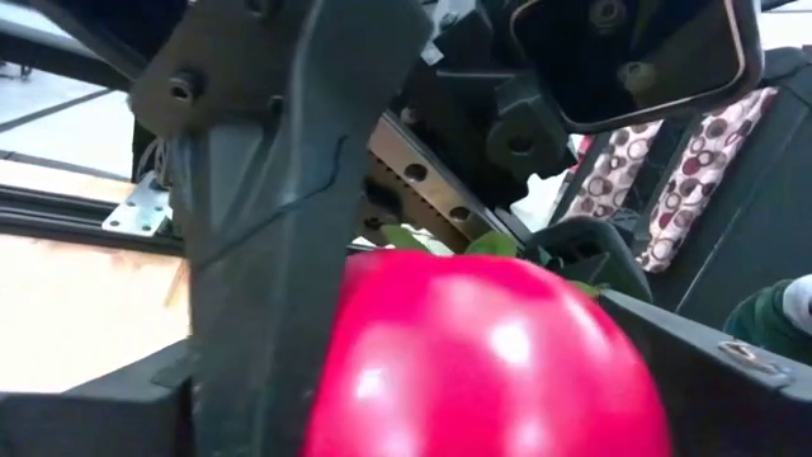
The gap from the gripper tips to the red tomato at 484,366 is around 5.9 cm.
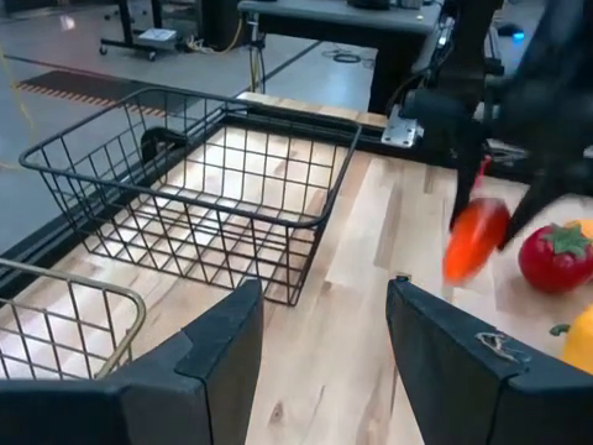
The gap from the gripper tips to the red tomato at 556,258 is around 38.8 cm.
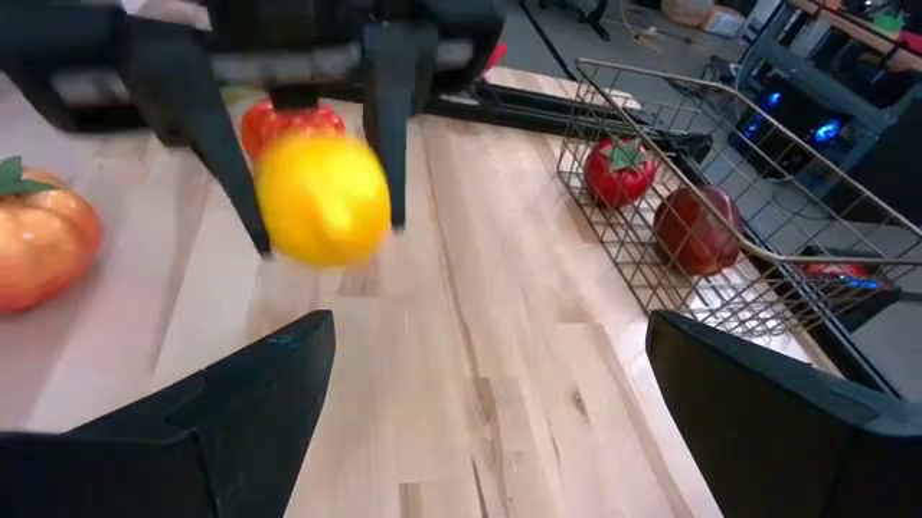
The gap from the gripper tips to the yellow lemon at 321,184 is around 8.7 cm.
